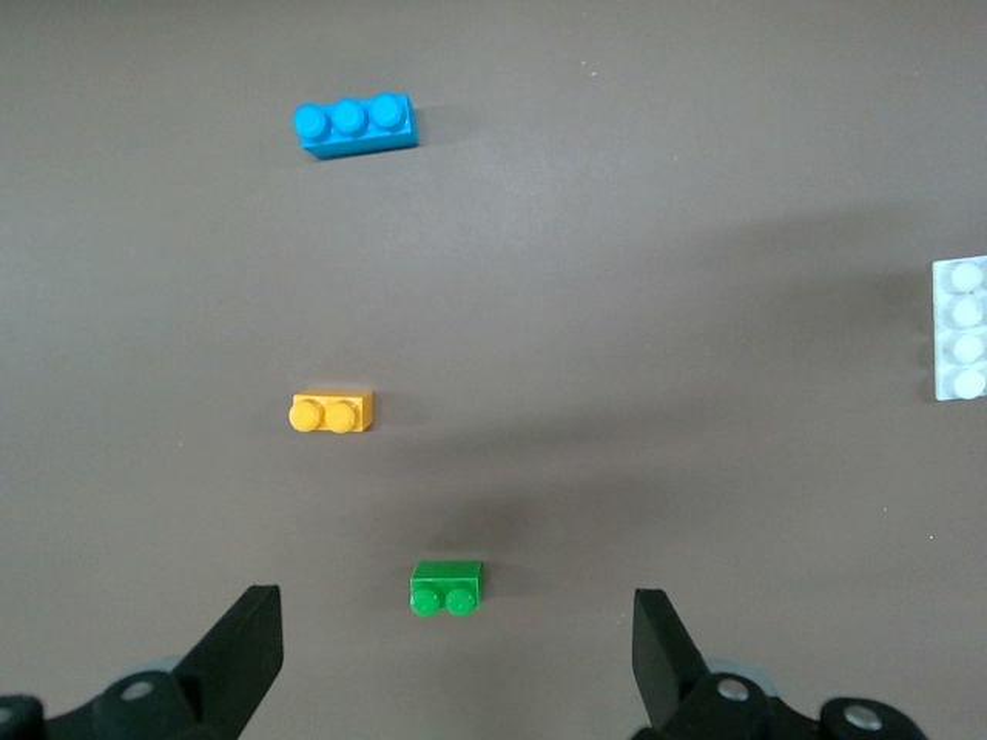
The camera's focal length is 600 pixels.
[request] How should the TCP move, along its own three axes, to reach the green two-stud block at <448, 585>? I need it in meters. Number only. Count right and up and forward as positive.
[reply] (-0.036, -0.161, 0.368)
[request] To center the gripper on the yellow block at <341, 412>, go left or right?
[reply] left
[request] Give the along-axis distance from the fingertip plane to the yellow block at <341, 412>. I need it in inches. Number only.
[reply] 13.9
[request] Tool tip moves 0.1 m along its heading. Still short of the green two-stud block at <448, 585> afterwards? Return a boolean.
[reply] true
